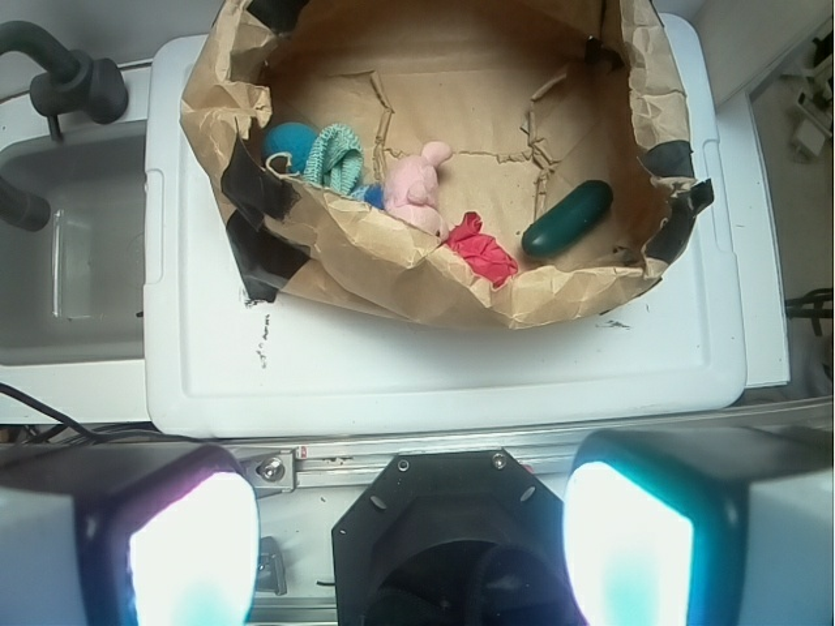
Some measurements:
- Do you know how wide the pickle is, in cm? Leave out the unit.
= 2.7
- How far does the camera sit from the pickle, in cm? Leave out the unit.
= 27.4
- what length is the pickle
Measure in cm. Leave out the unit.
= 7.2
- Where along the depth axis is the plush, counting from the camera, in cm? Leave out the unit.
= 26.0
